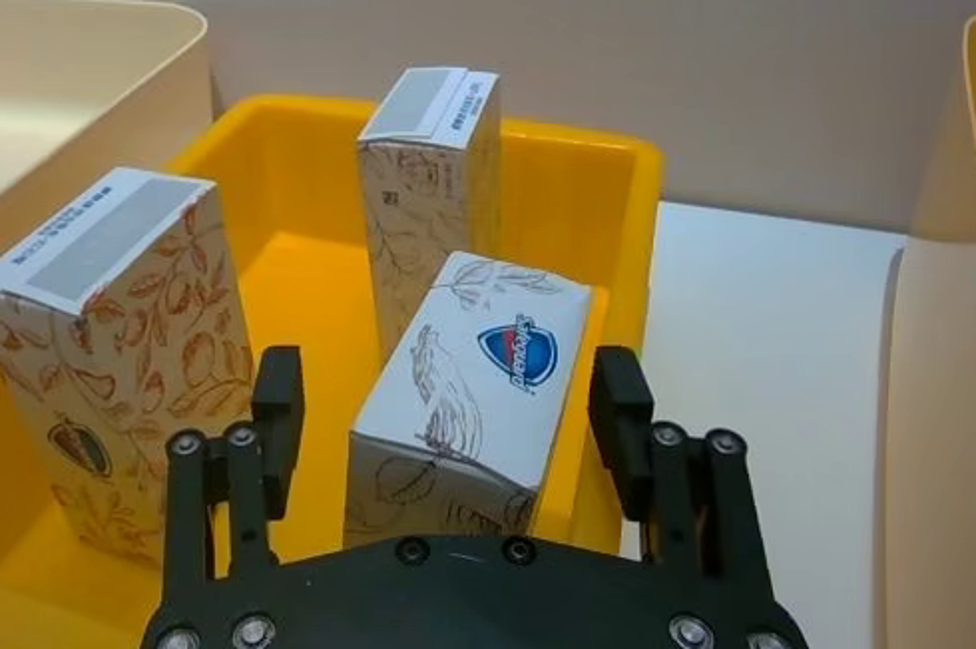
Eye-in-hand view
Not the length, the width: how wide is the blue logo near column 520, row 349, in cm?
1.4 cm

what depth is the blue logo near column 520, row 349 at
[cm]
15.7 cm

